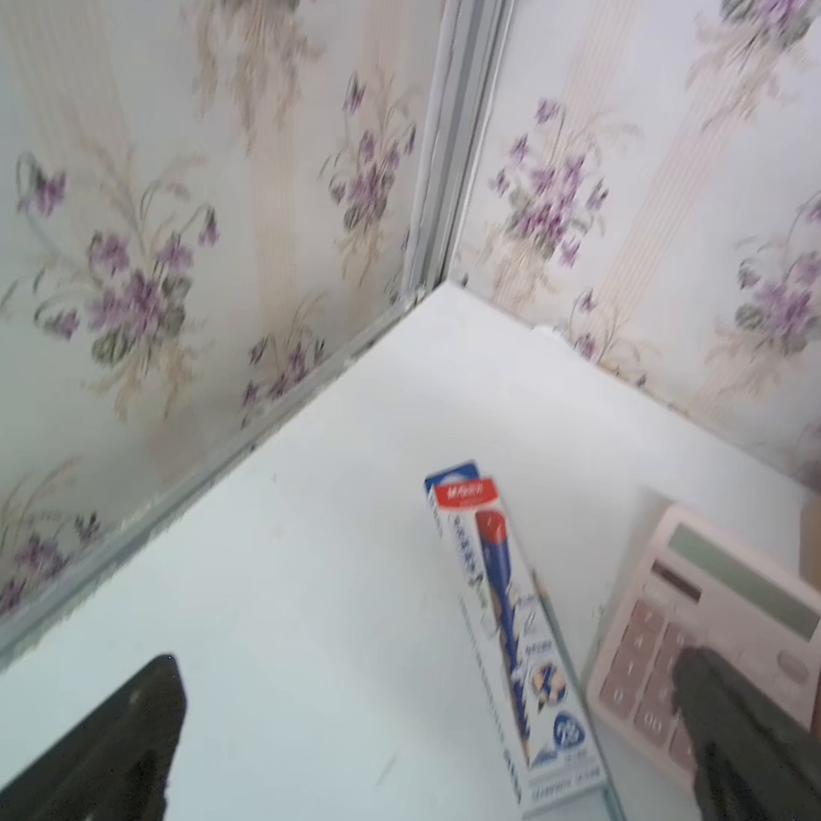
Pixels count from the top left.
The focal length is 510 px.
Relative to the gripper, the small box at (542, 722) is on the right.
